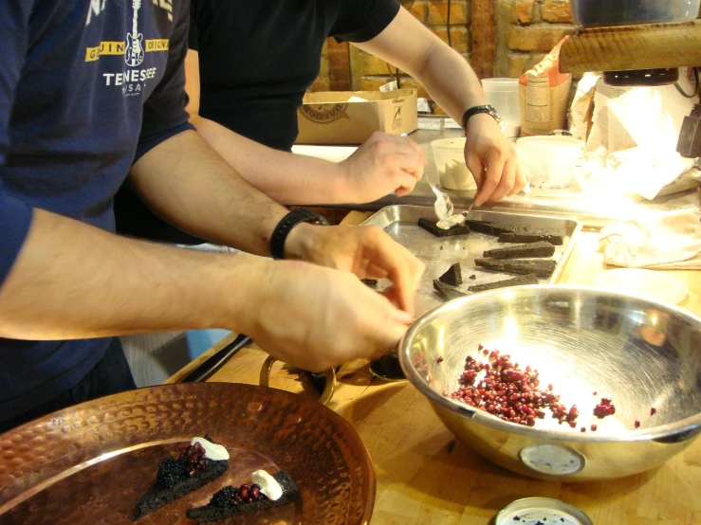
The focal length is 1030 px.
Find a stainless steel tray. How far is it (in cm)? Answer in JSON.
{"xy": [461, 245], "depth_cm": 161.9}
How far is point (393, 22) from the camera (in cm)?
171.4
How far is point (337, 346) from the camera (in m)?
1.089
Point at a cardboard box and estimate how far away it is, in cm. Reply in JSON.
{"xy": [355, 116], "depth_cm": 209.6}
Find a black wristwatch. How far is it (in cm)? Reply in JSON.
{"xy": [288, 227], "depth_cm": 127.3}
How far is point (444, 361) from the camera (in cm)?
119.8
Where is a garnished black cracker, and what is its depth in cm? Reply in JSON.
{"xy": [246, 506], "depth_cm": 105.5}
